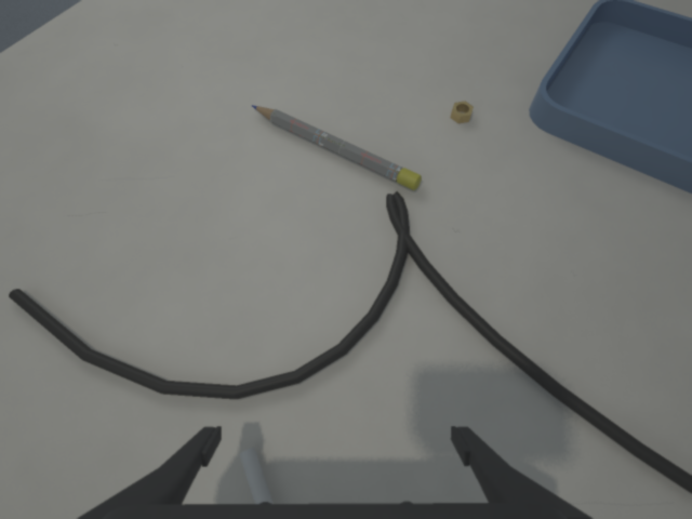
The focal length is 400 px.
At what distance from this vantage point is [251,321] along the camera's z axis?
21.3cm

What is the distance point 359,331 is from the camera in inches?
7.92

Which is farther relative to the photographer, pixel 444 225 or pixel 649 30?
pixel 649 30

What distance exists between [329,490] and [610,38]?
350mm

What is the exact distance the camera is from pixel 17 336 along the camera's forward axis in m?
0.21

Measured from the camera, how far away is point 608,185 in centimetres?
24.0

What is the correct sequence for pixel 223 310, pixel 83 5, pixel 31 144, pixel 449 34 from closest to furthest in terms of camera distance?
pixel 223 310, pixel 31 144, pixel 449 34, pixel 83 5

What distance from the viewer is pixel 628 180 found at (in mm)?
241

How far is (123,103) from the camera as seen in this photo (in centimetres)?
29.1

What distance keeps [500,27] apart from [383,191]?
0.18m

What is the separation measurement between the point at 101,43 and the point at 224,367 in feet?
0.95

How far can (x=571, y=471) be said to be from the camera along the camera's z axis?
17.6 centimetres

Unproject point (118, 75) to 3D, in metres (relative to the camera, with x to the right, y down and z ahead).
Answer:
(-0.173, -0.140, 0.305)

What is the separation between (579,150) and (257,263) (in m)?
0.21

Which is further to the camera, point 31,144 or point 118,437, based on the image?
point 31,144

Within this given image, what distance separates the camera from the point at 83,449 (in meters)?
0.19

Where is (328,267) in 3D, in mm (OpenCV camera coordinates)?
(-10, 5, 225)
